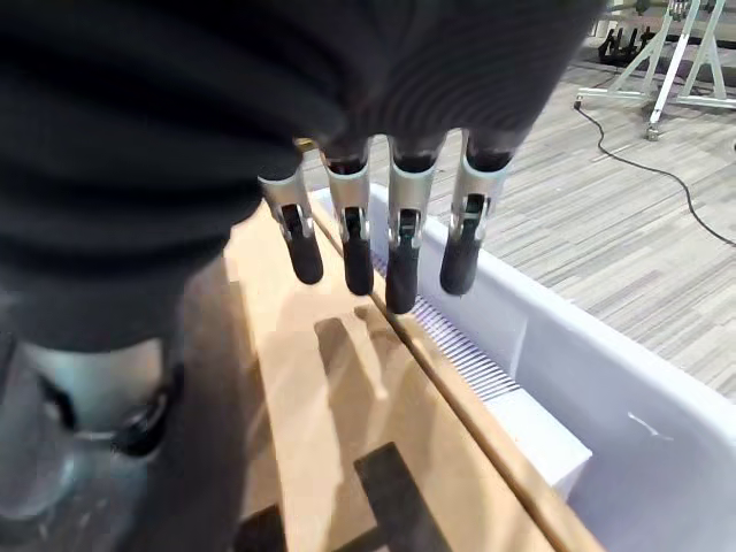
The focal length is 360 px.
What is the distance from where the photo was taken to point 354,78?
0.214 feet

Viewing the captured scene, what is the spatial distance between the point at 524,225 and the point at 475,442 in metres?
1.070

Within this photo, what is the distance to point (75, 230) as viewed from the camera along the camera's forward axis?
0.061 metres

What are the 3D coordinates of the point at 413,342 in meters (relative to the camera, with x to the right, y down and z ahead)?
(0.028, 0.021, 0.159)

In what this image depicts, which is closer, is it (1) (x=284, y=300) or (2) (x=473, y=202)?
(2) (x=473, y=202)

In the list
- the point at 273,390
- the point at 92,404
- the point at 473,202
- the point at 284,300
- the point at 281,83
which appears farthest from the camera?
the point at 284,300

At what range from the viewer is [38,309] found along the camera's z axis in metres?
0.067

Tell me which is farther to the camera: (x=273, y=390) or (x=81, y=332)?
(x=273, y=390)

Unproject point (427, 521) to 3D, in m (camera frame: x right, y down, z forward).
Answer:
(0.024, 0.070, 0.112)

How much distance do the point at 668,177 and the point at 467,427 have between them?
4.823ft

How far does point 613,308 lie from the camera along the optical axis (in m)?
0.825

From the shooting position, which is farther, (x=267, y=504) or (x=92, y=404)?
(x=267, y=504)

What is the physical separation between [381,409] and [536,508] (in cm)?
5.8

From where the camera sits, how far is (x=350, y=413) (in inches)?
5.53

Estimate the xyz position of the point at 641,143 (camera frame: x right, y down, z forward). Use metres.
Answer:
(1.060, -0.558, 1.314)

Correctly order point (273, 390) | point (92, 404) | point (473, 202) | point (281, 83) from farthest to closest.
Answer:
point (273, 390)
point (473, 202)
point (92, 404)
point (281, 83)

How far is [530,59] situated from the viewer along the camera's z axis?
0.066 m

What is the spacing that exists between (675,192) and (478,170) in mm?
1407

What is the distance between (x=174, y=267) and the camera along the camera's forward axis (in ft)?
0.246

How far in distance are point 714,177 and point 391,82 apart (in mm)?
1598

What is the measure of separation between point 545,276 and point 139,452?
3.220 ft

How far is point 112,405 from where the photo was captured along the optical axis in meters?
0.091

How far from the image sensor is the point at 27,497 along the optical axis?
10.0cm
